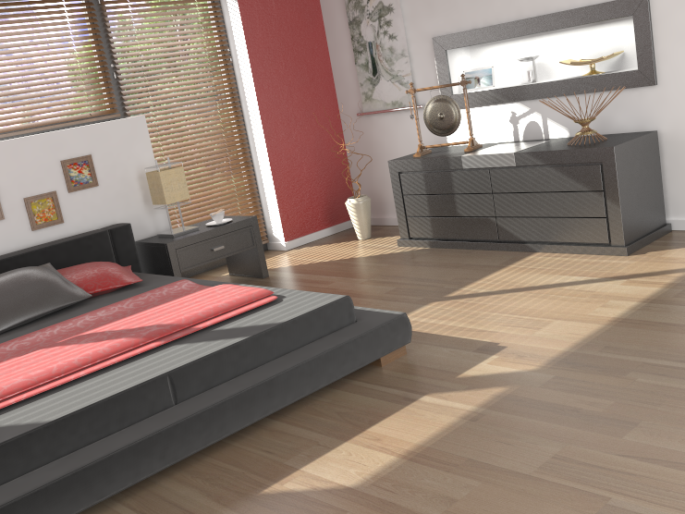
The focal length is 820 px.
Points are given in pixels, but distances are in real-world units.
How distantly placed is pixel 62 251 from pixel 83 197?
0.44m

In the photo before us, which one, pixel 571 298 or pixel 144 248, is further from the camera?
pixel 144 248

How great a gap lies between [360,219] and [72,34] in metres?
2.35

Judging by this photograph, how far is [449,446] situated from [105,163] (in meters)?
3.36

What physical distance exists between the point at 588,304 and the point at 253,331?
1.60 metres

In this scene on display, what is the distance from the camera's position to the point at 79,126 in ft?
17.7

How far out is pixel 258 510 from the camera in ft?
8.17

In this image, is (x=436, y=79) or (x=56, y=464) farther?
(x=436, y=79)

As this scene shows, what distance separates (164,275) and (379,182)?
2106mm

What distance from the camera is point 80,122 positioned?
17.6 ft

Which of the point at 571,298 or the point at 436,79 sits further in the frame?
the point at 436,79

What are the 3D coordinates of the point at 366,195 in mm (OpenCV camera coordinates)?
(181, -462, 6152)

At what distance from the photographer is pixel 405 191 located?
5583 mm

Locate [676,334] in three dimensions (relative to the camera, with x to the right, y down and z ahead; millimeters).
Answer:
(1332, 308, 3256)

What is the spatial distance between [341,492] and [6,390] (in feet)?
4.22

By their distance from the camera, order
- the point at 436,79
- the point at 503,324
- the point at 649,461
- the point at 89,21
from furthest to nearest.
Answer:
the point at 436,79 > the point at 89,21 > the point at 503,324 > the point at 649,461

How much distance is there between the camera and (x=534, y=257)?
4803 mm

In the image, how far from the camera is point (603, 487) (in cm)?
227

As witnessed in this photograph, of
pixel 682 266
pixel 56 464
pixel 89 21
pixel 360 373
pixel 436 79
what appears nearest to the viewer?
pixel 56 464

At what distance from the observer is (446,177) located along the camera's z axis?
529 cm

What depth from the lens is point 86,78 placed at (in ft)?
17.6

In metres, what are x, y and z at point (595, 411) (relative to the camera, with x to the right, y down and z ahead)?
(0.84, 0.52, 2.72)

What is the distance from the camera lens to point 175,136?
5.85 m
